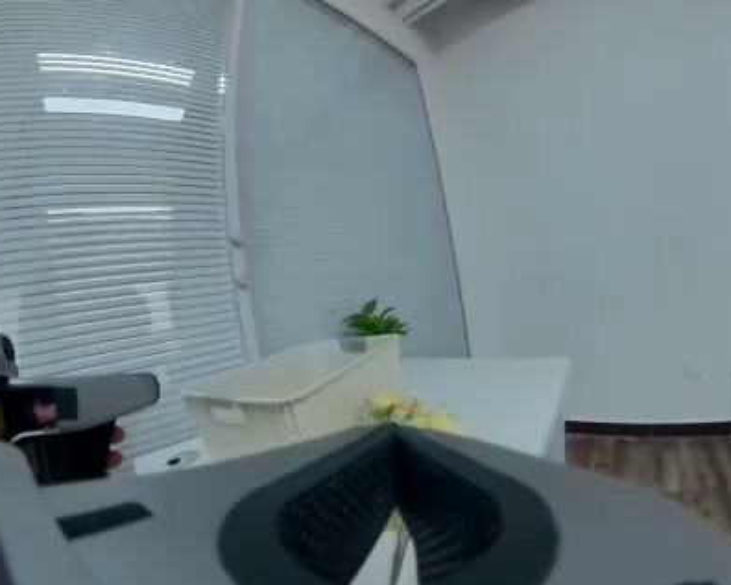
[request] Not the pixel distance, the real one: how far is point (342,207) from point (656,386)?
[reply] approx 164.2 centimetres
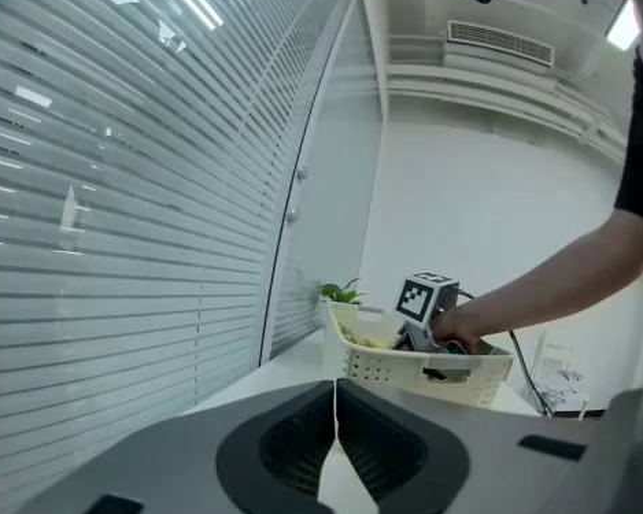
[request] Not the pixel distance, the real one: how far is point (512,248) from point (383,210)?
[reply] approx 113.2 centimetres
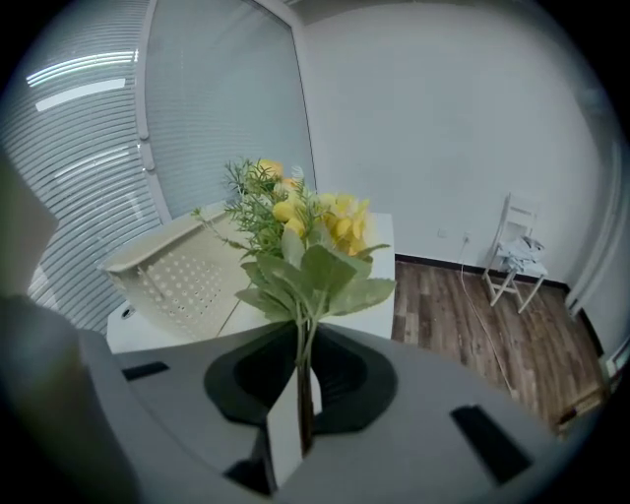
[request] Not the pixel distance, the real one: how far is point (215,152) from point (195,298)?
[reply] approx 61.1 centimetres
